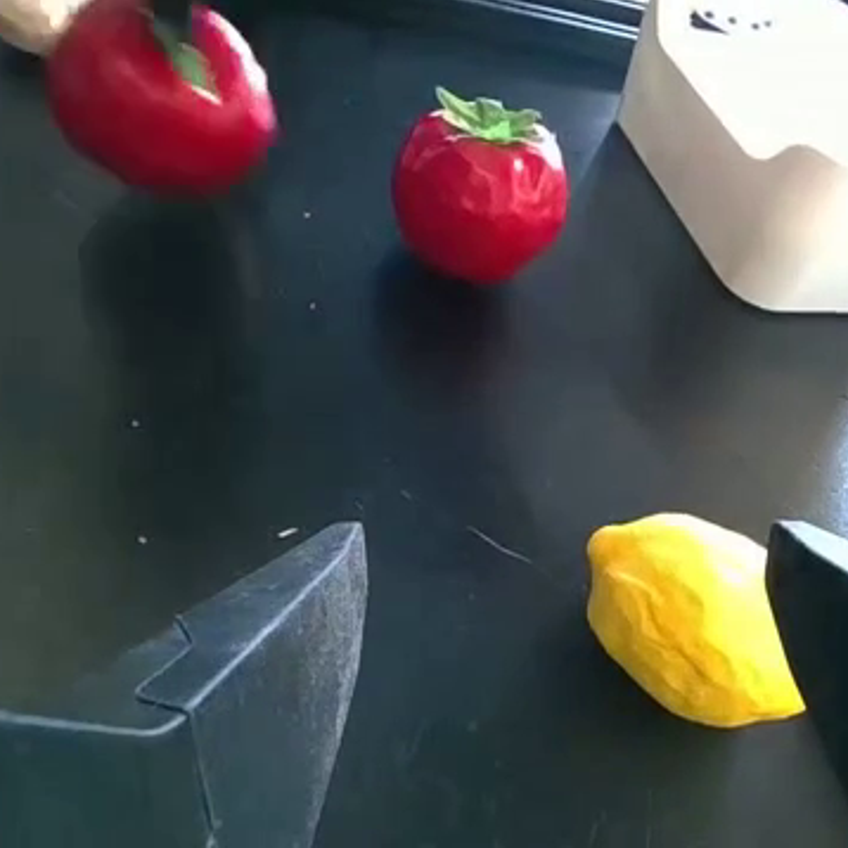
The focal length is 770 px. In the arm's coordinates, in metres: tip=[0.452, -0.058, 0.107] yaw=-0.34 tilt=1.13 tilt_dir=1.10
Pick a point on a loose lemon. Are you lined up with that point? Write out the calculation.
Loose lemon: at (695, 617)
Going straight down, the gripper lands at: (430, 799)
Error right in the image ≈ 0.056 m
Error up in the image ≈ 0.035 m
Image right, in the arm's axes = (cos(yaw), sin(yaw)) = (cos(-0.34), sin(-0.34)) = (0.943, -0.333)
Image up, in the arm's axes = (-sin(yaw), cos(yaw)) = (0.333, 0.943)
Move = error right × image right + error up × image up = 0.056 × (0.943, -0.333) + 0.035 × (0.333, 0.943) = (0.064, 0.014) m
Goal = tip + move = (0.452, -0.058) + (0.064, 0.014) = (0.516, -0.044) m
Length of the move = √(0.064² + 0.014²) = 0.066 m
Lined up (within 0.02 m)? 0.066 ≥ 0.02, so no
